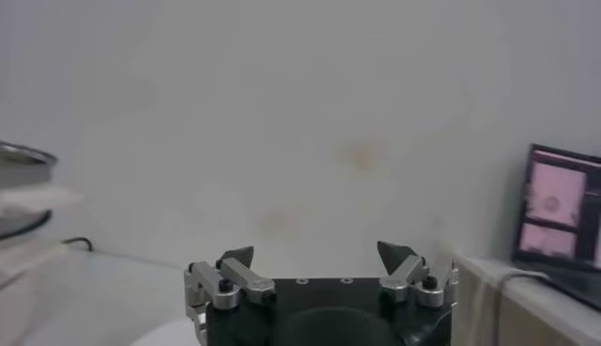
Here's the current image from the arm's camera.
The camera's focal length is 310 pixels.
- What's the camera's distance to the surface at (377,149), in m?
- approx. 0.653 metres
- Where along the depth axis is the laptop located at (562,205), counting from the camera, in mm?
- approx. 638 millimetres
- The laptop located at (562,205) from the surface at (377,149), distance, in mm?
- approx. 401 millimetres
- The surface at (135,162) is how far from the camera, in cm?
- approx. 64.6 centimetres
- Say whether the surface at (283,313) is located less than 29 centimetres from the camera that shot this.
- yes
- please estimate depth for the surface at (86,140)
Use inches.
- approx. 25.6 inches
